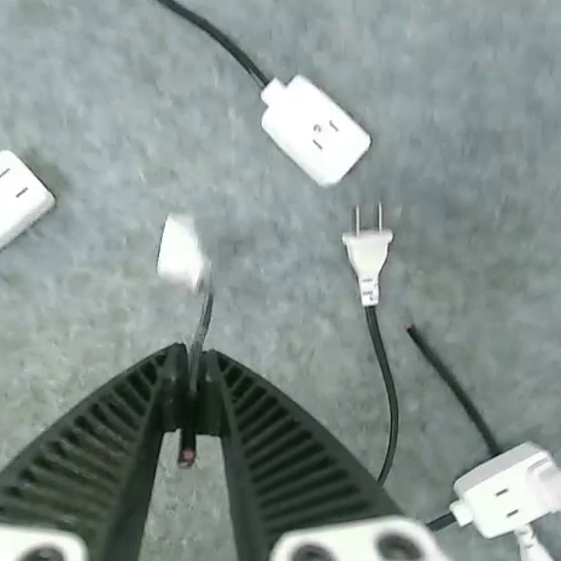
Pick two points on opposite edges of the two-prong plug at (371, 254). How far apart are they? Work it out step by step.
Physical size: about 2.0 cm
Edges: (350, 261), (388, 249)
Size in the image = sqrt((388 - 350)^2 + (261 - 249)^2) = 40 px
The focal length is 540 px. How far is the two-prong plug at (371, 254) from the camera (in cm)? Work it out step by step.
Depth = focal length * physical size / size in the image = 540 * 2.0 / 40 = 27.0 cm
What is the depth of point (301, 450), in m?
0.095
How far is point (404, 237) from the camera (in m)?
0.295
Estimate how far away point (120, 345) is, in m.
0.282
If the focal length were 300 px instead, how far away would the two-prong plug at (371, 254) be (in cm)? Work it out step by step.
Depth = focal length * physical size / size in the image = 300 * 2.0 / 40 = 15.0 cm
